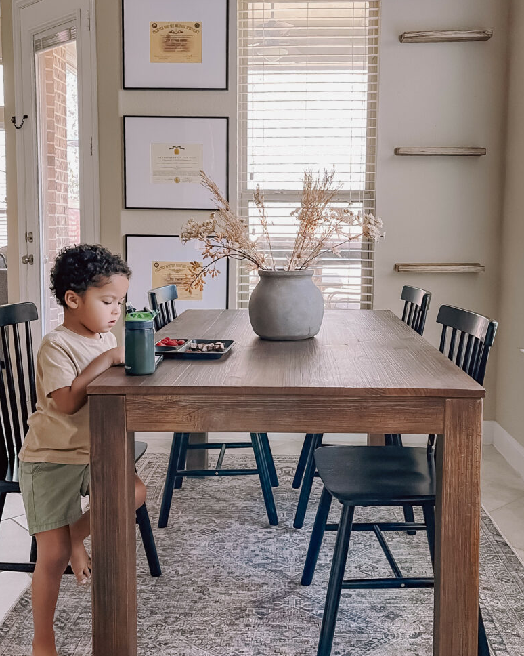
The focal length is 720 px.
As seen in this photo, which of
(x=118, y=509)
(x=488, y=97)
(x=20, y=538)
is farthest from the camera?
(x=488, y=97)

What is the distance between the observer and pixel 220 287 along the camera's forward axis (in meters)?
3.85

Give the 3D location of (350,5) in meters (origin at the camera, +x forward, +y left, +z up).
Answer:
(3.68, -0.45, 1.64)

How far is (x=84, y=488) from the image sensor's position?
1.81 meters

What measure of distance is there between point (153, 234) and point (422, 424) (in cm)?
252

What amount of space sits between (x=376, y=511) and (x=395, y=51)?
7.49ft

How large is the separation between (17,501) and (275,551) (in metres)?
1.19

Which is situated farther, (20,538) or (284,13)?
(284,13)

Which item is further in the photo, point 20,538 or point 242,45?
point 242,45

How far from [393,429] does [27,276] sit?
339 cm

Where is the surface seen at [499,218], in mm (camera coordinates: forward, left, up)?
(3715, -1232, 567)

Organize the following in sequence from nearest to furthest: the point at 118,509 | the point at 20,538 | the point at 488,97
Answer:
1. the point at 118,509
2. the point at 20,538
3. the point at 488,97

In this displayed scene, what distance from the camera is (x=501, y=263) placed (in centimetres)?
372

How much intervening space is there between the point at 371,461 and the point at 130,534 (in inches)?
28.3

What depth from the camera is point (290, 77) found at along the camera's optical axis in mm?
3740

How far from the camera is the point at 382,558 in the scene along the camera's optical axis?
240 centimetres

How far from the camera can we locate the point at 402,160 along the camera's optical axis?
3697mm

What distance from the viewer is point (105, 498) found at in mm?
1617

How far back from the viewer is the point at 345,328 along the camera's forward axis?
2.53 m

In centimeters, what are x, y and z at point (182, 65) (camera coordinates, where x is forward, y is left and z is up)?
(370, 41, 134)

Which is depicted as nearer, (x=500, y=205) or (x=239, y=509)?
(x=239, y=509)

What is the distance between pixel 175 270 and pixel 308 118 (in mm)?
1054

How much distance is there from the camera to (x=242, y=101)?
149 inches
